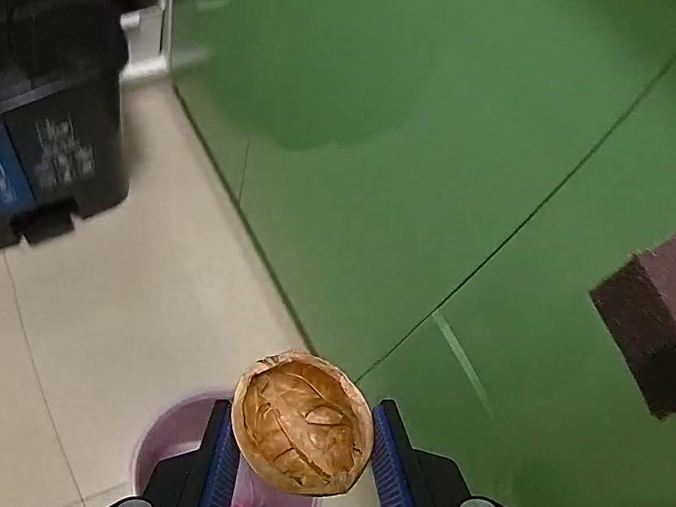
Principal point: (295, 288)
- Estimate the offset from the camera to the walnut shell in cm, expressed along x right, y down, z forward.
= -0.1, 3.1, 11.8
